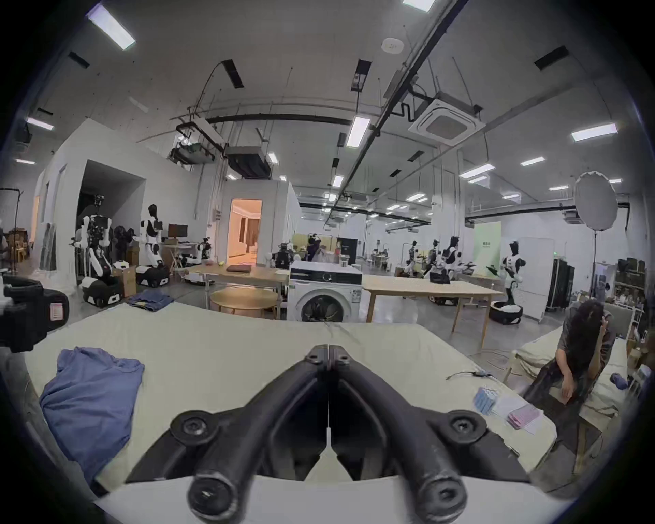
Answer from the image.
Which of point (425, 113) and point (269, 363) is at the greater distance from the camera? Point (425, 113)
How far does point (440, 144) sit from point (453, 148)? 1.57 meters
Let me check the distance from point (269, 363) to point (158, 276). 3.53 meters
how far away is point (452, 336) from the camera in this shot 2.20 meters
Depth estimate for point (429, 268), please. 5.11 meters
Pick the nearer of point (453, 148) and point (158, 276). Point (158, 276)
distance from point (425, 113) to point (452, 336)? 3.36 meters
